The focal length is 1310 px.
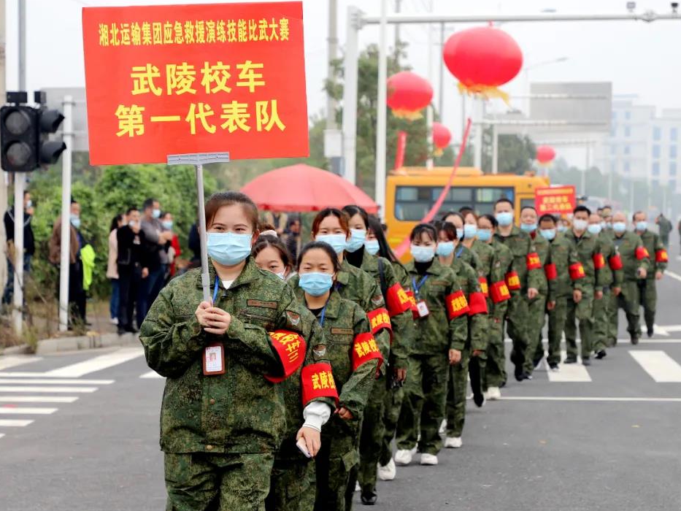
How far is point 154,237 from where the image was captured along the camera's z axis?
721 inches

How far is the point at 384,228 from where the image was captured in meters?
10.0

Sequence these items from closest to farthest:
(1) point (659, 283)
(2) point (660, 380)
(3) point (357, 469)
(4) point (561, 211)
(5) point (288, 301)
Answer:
1. (5) point (288, 301)
2. (3) point (357, 469)
3. (2) point (660, 380)
4. (4) point (561, 211)
5. (1) point (659, 283)

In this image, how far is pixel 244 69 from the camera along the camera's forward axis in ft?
16.2

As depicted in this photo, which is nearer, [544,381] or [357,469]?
[357,469]

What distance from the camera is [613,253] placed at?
17.3 m

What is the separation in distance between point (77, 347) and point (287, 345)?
42.0 feet

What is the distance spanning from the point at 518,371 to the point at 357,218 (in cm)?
672

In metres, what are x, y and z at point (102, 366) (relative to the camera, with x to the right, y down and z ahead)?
(-2.73, 1.27, 14.97)

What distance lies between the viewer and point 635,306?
18468 mm

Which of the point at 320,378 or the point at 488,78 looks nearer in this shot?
the point at 320,378

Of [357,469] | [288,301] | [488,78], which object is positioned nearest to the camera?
[288,301]

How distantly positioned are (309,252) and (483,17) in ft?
54.9

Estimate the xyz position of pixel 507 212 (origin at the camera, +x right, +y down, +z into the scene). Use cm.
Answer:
(183, -48, 1432)

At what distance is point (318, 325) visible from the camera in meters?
5.18

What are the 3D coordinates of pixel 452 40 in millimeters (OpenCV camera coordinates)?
(1541, -2966, 18066)

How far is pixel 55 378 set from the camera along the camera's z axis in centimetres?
1378

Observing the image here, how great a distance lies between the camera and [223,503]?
473cm

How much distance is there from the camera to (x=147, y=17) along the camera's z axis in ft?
16.2

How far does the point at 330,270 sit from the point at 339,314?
0.25 meters

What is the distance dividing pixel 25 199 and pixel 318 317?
43.8ft

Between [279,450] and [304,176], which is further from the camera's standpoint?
[304,176]

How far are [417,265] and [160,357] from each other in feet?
15.8
